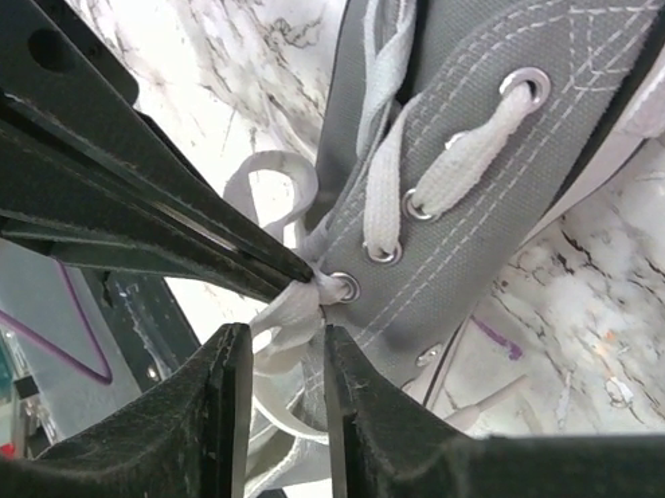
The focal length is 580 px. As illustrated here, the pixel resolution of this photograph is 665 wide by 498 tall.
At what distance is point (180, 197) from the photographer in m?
0.132

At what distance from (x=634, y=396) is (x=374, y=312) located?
0.077 meters

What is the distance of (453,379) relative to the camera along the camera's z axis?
0.691 feet

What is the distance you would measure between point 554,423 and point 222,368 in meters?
0.121

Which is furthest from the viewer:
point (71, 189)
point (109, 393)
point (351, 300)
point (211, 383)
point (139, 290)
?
point (109, 393)

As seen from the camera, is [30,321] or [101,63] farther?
[30,321]

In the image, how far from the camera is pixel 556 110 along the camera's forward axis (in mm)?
119

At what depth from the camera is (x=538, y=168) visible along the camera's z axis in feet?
0.410

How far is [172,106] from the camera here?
314 mm

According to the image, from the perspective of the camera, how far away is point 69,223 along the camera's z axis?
122 mm

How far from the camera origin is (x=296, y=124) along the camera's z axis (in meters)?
0.241

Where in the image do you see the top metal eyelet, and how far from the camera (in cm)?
(351, 286), 15.1 cm

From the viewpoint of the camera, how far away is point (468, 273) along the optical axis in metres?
0.140

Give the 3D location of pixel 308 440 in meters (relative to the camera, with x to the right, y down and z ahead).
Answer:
(-0.008, 0.060, 0.181)

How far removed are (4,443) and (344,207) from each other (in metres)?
2.165

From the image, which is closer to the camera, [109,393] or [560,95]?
[560,95]

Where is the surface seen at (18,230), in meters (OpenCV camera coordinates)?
(-0.083, -0.005, 0.150)

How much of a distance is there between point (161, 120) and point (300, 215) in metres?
0.187
